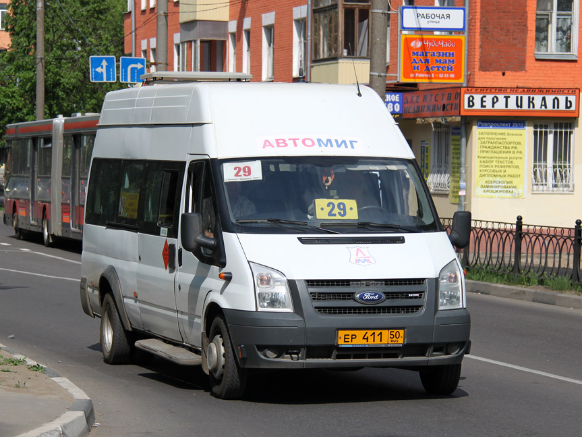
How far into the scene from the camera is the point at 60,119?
90.6 ft

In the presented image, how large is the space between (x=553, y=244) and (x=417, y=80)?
7384 millimetres

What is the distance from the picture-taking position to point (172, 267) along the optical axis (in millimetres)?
9564

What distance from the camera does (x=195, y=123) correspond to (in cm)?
944

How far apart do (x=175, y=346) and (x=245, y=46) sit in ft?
102

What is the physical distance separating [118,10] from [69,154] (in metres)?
50.9

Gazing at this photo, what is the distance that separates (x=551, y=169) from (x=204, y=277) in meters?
19.0

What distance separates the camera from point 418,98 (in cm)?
2750

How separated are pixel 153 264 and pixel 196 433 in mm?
2744

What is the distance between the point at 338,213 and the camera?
29.0 feet

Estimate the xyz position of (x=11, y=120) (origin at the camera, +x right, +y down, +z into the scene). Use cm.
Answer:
(-1206, -421, 4896)

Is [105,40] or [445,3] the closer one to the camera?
[445,3]

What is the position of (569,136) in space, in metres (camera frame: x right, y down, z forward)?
(6.52, -1.93, 26.55)

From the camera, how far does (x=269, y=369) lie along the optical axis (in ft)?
27.2

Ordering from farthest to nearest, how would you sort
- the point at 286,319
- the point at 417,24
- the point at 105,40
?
the point at 105,40, the point at 417,24, the point at 286,319

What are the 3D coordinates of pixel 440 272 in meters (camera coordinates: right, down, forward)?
(1.11, 0.40, 8.43)

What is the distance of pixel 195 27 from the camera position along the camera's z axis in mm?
41414

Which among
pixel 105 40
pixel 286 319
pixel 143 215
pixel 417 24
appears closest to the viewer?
pixel 286 319

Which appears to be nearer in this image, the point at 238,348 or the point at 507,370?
the point at 238,348

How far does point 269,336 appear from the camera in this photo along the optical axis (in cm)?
813

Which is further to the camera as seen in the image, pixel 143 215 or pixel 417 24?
pixel 417 24

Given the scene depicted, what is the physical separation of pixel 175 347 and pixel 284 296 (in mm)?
1880

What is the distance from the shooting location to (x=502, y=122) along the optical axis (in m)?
26.0
